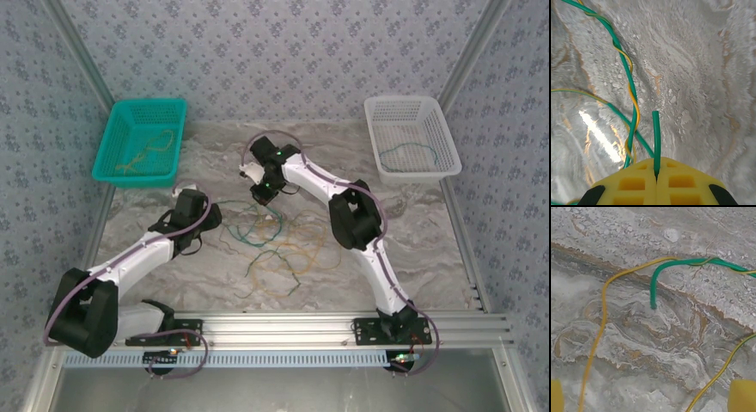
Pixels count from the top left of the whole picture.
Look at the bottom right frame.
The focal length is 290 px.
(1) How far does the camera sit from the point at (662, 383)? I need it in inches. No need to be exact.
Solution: ~7 inches
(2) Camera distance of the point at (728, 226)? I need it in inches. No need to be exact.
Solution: ~8 inches
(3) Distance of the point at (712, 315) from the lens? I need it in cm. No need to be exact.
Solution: ~19 centimeters
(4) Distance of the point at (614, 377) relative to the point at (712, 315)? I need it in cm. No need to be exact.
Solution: ~8 centimeters
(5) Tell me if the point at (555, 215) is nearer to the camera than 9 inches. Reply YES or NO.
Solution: YES
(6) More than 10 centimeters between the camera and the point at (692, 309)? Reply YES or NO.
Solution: YES
